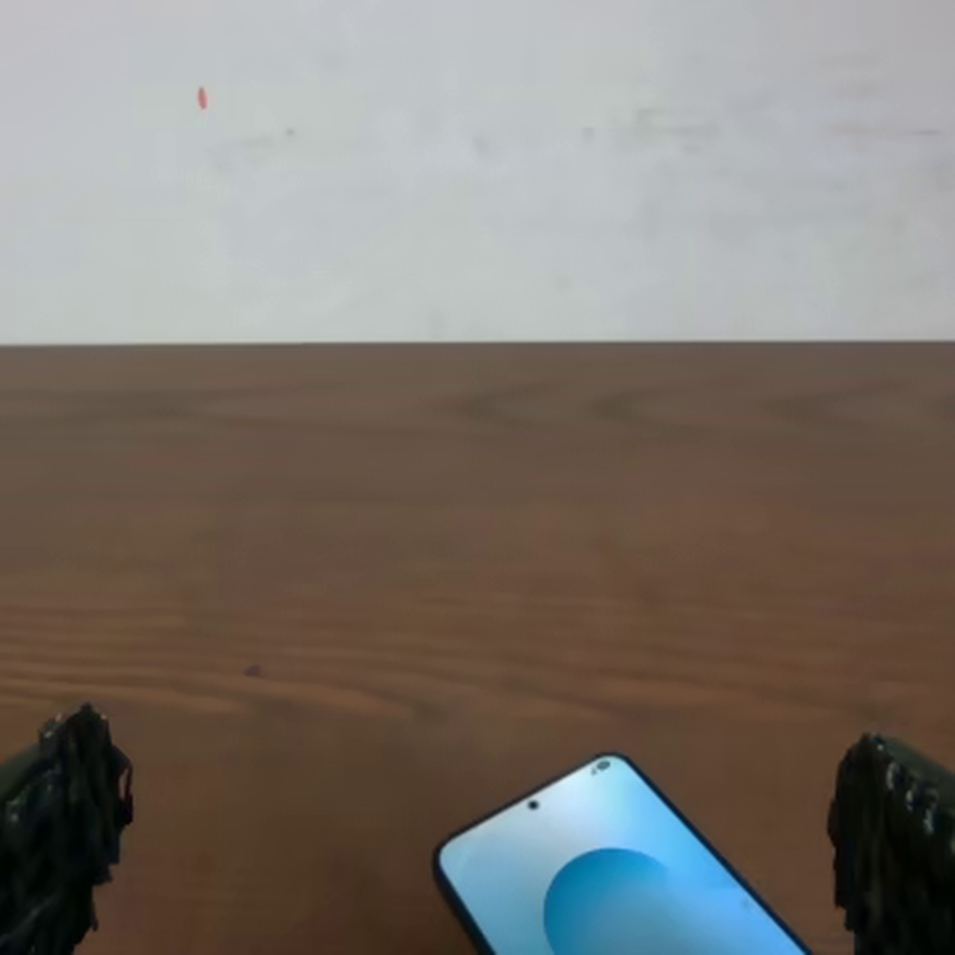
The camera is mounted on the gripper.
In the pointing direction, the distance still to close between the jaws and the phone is 11 centimeters.
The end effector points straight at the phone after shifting 3 centimeters right and 14 centimeters down.
